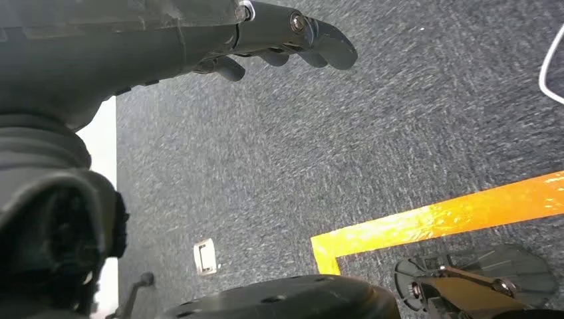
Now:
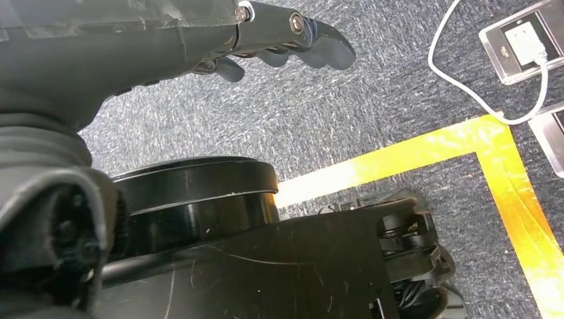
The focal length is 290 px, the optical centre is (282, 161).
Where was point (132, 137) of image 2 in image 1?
[195, 169]
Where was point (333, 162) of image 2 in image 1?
[412, 206]
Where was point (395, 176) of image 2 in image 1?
[498, 228]
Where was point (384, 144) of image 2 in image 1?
[480, 187]
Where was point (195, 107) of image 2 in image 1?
[256, 141]
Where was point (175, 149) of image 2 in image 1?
[236, 183]
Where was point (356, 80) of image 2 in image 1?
[438, 111]
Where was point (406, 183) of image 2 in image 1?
[515, 238]
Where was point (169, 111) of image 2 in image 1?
[230, 144]
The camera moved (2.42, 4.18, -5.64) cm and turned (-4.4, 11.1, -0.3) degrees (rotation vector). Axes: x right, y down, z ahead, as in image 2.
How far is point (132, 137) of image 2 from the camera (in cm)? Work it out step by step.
Match in image 1: (195, 169)
Lens distortion: small
With the camera's turn undone = (195, 169) rotated by (4.4, -11.1, 0.3) degrees = (129, 146)
Shift in y = 146 - 137 = 9 px, too small to triangulate
Depth by eye ≈ 114.6 cm
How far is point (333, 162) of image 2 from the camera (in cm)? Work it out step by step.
Match in image 1: (412, 206)
Lens distortion: small
With the camera's turn undone = (412, 206) rotated by (4.4, -11.1, 0.3) degrees = (348, 182)
Shift in y = 182 - 162 = 20 px
Pixels from centre = 182 - 161 = 21 px
Depth = (focal length × move down - pixels from centre × move ahead) / shift = (290 × 4.18 - 21 × (-5.64)) / 20 = (1212.2 - (-118.44)) / 20 = 1330.64 / 20 = 66.5 cm
